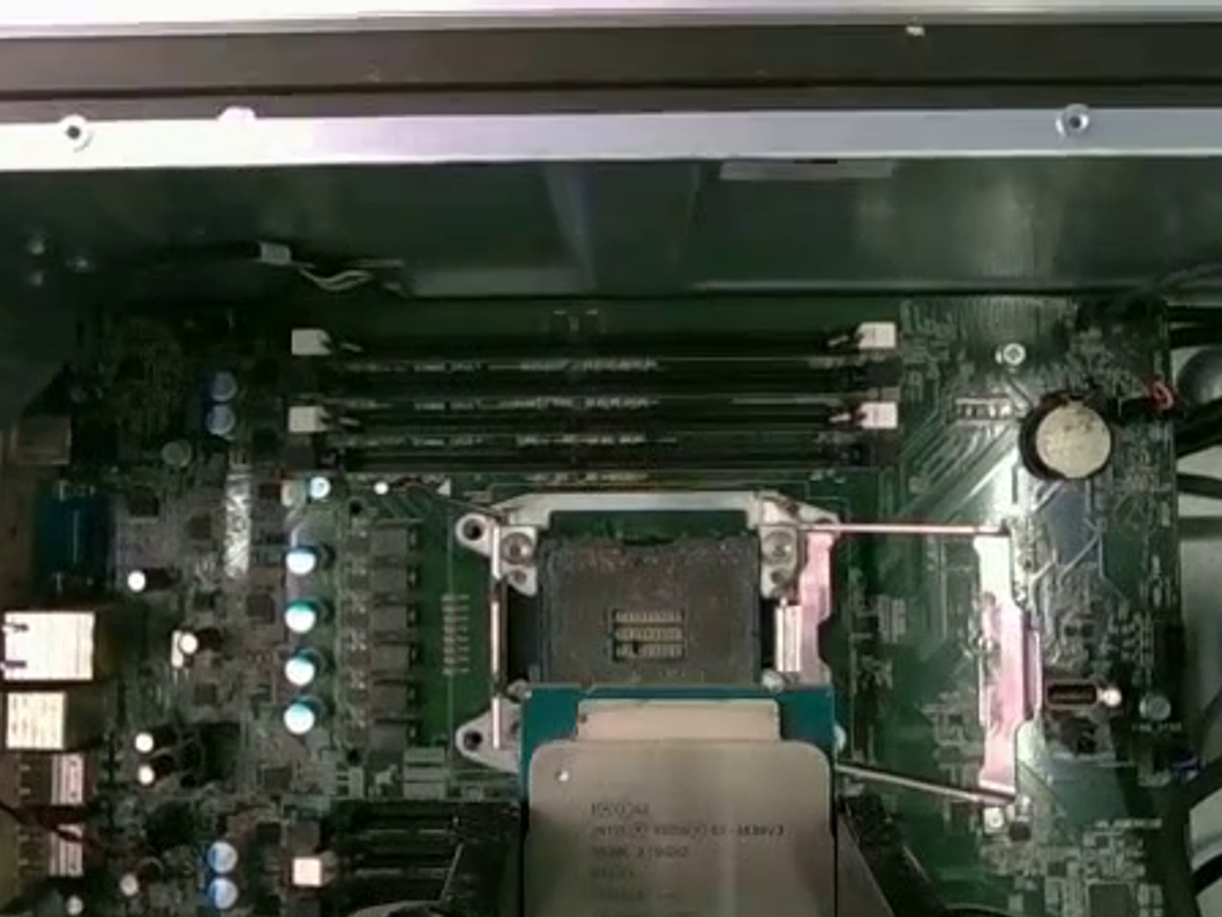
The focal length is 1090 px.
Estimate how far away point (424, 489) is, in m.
0.294
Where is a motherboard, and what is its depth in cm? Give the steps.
Pixel: (366, 519)
Edges: (74, 620), (1178, 634)
Span in pixels = √((1178 - 74)² + (634 - 620)²) = 1104 px
Real span ≈ 28.2 cm
Distance from the camera = focal length · real span / span in pixels = 1090 · 28.2 / 1104 = 27.8 cm
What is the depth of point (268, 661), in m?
0.292
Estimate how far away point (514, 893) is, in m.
0.141
